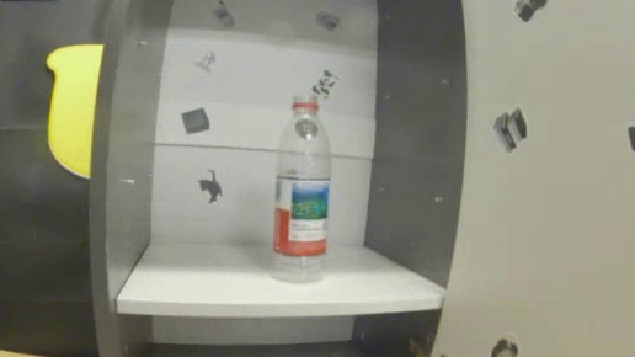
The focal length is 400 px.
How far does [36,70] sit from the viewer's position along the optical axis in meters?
0.651

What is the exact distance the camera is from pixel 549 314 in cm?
27.0

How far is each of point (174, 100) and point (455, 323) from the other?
1.776 feet

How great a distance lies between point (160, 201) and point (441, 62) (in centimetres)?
48.2

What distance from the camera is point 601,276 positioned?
0.752ft

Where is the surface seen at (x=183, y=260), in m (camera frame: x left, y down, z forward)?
(0.181, 0.125, 0.502)

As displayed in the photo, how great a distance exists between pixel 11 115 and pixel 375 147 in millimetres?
733

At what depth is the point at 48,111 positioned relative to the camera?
66.3cm

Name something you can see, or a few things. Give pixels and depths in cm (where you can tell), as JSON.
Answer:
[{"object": "clear bottle", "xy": [302, 187]}, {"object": "white shelf", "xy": [223, 292], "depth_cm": 39.7}, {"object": "grey cabinet", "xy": [124, 138], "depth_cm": 36.5}]

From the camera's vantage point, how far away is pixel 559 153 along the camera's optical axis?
287 millimetres

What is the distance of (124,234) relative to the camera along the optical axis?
39.0 cm

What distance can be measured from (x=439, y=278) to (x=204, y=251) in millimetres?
338

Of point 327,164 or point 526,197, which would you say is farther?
point 327,164

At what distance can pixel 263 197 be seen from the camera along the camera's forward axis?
2.123 ft

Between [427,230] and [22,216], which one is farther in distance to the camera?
[22,216]

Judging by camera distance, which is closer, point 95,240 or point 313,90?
point 95,240

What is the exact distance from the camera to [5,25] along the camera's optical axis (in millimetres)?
615

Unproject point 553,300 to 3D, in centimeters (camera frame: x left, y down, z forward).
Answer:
(-20.0, 10.7, 27.1)
